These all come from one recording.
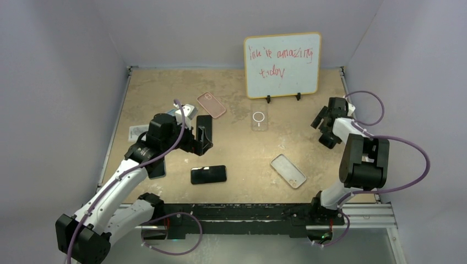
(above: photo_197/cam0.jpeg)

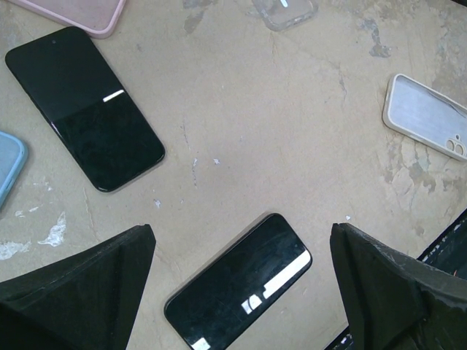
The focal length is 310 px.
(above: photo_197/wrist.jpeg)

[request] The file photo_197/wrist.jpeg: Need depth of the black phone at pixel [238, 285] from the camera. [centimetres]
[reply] 30.5 centimetres
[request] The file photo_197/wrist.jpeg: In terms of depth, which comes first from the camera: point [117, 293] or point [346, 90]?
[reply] Point [117, 293]
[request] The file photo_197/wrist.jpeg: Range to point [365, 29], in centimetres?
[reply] 39.9 centimetres
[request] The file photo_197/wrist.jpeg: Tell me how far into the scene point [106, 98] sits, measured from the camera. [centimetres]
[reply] 29.9 centimetres
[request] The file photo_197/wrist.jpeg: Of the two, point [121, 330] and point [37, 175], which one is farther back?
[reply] Point [37, 175]
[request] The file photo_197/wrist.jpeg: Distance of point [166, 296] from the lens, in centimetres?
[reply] 29.4 centimetres
